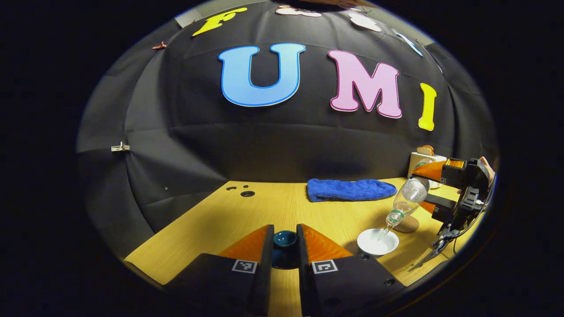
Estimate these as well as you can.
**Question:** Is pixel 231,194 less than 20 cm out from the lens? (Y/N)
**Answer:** N.

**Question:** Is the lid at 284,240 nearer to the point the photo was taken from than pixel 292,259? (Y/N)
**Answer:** N.

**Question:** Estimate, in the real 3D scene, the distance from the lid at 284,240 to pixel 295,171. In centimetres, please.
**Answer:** Around 40.5 cm.

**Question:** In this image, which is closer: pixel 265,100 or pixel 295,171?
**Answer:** Pixel 265,100.

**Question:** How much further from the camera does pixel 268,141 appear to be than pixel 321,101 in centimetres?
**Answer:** Around 6.4 cm.

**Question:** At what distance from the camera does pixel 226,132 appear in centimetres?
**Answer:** Around 45.6 cm.

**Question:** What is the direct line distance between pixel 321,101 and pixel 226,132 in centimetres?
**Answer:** Around 34.3 cm.

